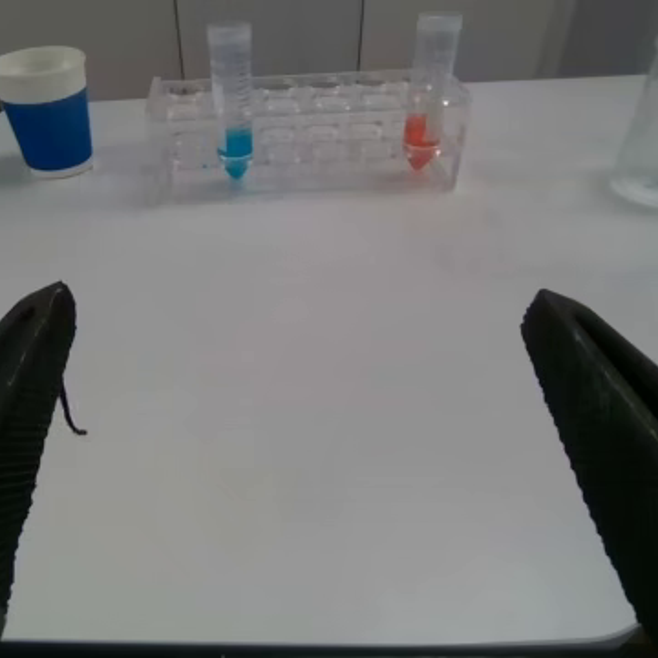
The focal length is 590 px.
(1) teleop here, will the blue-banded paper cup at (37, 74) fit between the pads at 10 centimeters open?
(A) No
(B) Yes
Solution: B
